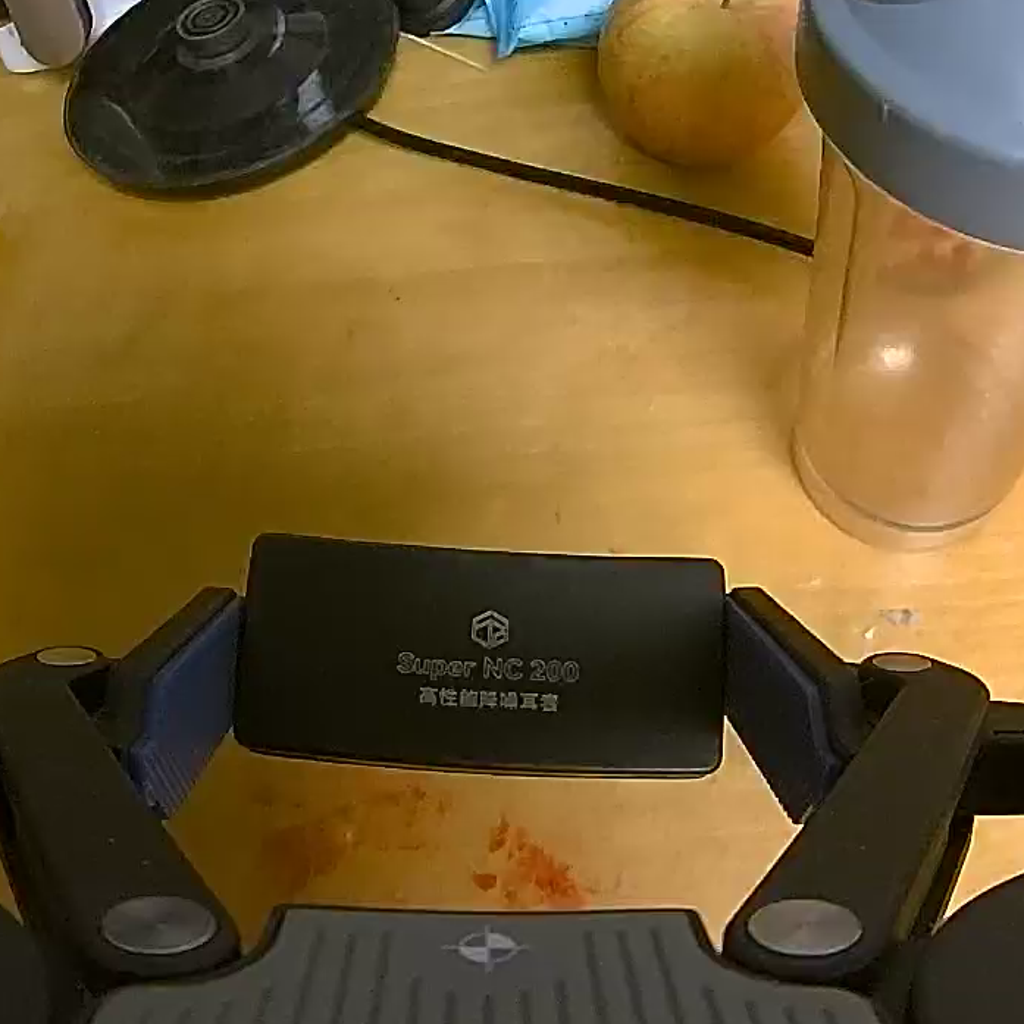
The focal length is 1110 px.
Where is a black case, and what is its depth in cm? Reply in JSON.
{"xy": [482, 654], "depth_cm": 12.2}
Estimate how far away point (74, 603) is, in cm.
33.6
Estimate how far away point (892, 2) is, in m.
0.176
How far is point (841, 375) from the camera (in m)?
0.263
